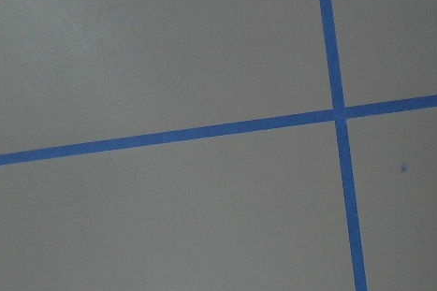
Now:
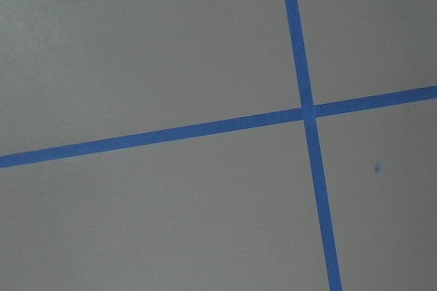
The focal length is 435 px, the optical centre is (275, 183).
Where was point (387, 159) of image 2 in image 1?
[414, 160]
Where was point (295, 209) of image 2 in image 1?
[324, 204]
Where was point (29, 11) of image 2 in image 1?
[85, 15]
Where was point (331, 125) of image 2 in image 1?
[361, 126]
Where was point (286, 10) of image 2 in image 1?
[322, 17]
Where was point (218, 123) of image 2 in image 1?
[254, 121]
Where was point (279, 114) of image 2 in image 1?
[311, 115]
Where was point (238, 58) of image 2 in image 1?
[275, 61]
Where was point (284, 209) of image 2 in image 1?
[313, 204]
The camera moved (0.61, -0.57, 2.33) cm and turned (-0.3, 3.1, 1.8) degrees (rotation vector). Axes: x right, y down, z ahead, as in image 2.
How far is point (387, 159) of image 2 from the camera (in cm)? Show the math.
Match in image 1: (414, 160)
Lens distortion: small
With the camera's turn undone = (414, 160) rotated by (0.3, -3.1, -1.8) degrees = (388, 154)
Parallax in y = 154 − 159 = -5 px, too small to triangulate
Depth ≈ 35.3 cm
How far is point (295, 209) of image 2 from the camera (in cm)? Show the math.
Match in image 1: (324, 204)
Lens distortion: small
With the camera's turn undone = (324, 204) rotated by (0.3, -3.1, -1.8) degrees = (301, 200)
Parallax in y = 200 − 209 = -9 px, too small to triangulate
Depth ≈ 35.9 cm
